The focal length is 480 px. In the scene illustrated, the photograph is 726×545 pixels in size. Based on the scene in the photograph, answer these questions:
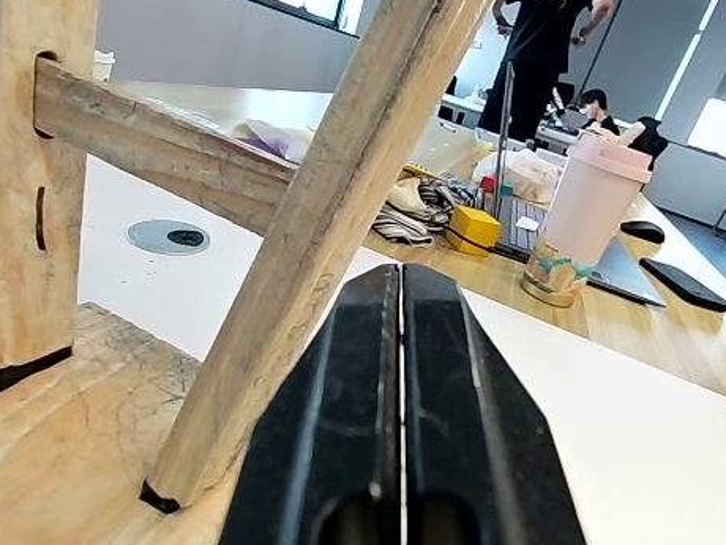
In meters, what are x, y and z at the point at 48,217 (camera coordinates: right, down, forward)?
(-0.123, -0.022, 0.195)

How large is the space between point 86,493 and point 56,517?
11mm

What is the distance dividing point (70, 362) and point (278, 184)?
0.508 feet

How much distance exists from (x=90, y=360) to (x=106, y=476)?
2.77 inches

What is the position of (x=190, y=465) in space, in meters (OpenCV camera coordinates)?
(-0.058, 0.065, 0.168)

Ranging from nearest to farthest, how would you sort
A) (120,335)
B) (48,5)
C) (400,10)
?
(400,10) < (48,5) < (120,335)

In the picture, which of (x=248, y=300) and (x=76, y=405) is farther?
(x=76, y=405)

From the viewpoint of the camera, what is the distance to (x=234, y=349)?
6.03 inches

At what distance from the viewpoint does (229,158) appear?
0.508 feet

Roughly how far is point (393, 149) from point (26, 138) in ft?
0.45

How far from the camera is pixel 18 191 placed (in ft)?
0.60

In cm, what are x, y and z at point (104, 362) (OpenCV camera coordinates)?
(-12.3, 4.3, 23.9)

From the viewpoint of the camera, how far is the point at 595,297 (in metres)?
0.58

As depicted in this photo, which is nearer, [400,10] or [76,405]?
[400,10]

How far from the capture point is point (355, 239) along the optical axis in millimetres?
147

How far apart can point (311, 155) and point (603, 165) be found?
0.41 m

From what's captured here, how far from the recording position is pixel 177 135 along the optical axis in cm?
16.0

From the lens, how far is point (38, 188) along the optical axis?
18.8 cm

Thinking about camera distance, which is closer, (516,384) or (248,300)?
(516,384)

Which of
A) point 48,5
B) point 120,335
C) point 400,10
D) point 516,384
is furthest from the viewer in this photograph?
point 120,335

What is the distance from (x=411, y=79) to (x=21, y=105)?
0.14 metres

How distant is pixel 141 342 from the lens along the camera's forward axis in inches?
10.17

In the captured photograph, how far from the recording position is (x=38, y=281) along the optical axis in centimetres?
20.2
